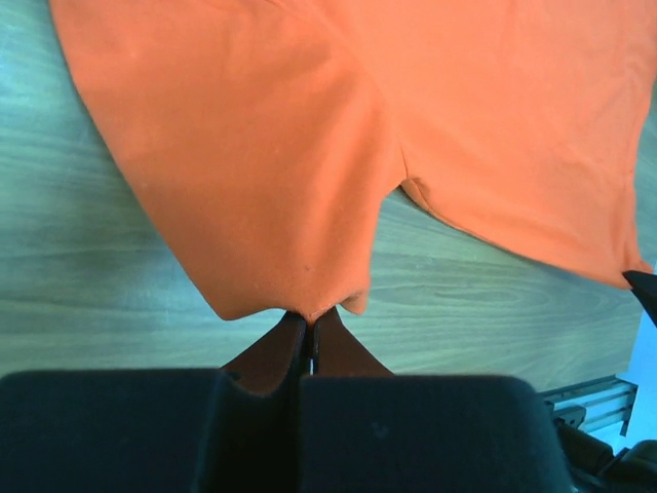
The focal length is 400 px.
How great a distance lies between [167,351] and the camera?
0.659ft

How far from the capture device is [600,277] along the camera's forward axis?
42.4cm

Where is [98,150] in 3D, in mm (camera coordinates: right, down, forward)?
(-98, -42, 168)

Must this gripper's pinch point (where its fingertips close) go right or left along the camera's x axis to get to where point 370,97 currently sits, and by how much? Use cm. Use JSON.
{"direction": "right", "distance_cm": 2.7}

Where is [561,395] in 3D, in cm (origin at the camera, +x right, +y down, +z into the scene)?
(29.5, 18.6, 51.1)

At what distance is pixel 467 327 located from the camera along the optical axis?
355mm

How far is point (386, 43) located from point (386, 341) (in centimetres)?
20.0

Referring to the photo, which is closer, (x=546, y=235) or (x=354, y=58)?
(x=354, y=58)

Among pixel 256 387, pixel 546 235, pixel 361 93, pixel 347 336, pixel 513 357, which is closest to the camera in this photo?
pixel 256 387

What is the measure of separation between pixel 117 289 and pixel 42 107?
0.261 ft

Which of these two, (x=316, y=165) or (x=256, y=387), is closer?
(x=256, y=387)

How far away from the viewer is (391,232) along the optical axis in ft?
0.913

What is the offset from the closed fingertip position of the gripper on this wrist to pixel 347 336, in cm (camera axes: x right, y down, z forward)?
(1.0, 0.2, -4.9)

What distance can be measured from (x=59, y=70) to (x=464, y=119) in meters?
0.252

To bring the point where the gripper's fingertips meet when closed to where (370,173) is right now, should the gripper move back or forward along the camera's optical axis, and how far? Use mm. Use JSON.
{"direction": "forward", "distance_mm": 47}

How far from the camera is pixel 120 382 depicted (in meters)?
0.033

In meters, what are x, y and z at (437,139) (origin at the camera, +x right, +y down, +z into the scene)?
(0.075, -0.079, 0.282)

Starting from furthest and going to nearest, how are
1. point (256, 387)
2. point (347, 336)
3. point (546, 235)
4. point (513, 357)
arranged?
point (513, 357)
point (546, 235)
point (347, 336)
point (256, 387)

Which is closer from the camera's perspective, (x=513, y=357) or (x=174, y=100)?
(x=174, y=100)

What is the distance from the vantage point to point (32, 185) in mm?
157

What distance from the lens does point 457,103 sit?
11.47 inches

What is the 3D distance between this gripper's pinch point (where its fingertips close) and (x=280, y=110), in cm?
9.4

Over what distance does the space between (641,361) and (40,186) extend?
84.9 centimetres

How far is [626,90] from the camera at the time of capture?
0.447m

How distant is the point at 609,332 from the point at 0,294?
68.5 cm

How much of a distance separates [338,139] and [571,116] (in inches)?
12.38

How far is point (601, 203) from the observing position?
1.454 feet
